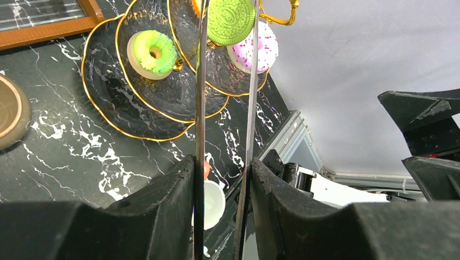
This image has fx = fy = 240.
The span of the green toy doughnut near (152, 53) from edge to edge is 6.5 cm.
